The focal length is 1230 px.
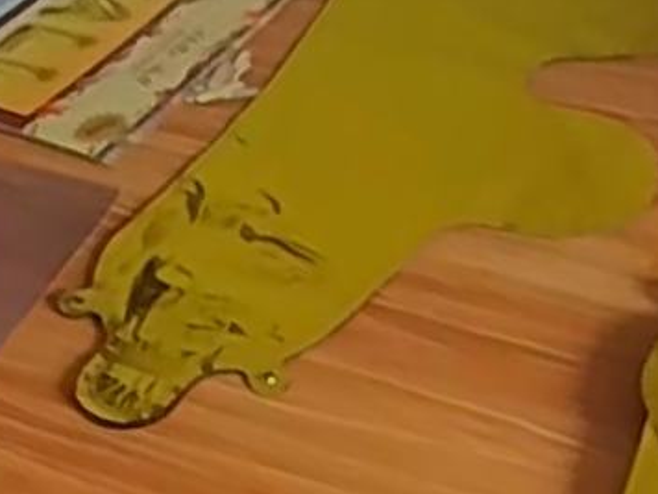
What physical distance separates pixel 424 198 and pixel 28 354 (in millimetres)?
188

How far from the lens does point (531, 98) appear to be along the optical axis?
605 mm

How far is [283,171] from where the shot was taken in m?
0.56

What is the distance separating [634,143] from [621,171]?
2.1cm

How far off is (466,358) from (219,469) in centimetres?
10.7

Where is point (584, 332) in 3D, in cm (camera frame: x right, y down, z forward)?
(9.7, 3.3, 48.1)

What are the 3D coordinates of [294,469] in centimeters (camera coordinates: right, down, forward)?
(-1.2, 7.9, 43.5)

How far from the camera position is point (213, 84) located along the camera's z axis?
626mm

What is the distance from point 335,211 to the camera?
0.54 meters

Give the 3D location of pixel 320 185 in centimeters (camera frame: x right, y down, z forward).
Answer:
(-0.4, -2.7, 55.8)

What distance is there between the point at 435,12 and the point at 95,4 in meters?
0.19

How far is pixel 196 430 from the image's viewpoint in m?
0.45

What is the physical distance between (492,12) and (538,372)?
26.0 centimetres

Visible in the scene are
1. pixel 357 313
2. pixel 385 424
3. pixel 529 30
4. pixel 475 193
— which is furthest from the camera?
pixel 529 30

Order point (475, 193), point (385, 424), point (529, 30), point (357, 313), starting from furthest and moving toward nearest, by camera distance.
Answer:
point (529, 30) > point (475, 193) > point (357, 313) > point (385, 424)

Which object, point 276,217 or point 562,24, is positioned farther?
point 562,24

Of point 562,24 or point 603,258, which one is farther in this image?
point 562,24

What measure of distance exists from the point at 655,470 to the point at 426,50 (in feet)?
0.93

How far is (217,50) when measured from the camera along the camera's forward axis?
64.9cm

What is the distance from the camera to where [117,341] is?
0.48 metres

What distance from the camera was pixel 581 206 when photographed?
1.787ft

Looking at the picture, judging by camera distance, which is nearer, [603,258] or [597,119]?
[603,258]

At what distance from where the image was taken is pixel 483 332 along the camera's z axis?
48.5cm
